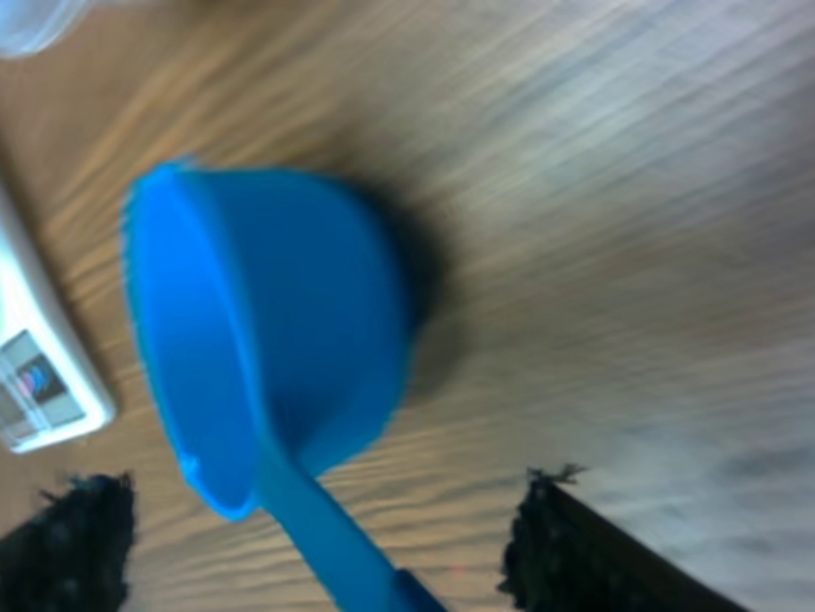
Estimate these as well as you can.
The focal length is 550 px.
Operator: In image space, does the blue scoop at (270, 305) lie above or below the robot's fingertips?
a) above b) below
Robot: a) above
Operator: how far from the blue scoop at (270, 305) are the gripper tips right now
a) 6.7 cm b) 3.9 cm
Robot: b) 3.9 cm
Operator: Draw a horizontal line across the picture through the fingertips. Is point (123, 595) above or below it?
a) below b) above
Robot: a) below
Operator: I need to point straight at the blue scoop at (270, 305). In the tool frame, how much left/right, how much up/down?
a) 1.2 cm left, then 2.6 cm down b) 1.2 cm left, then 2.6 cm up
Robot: b) 1.2 cm left, then 2.6 cm up
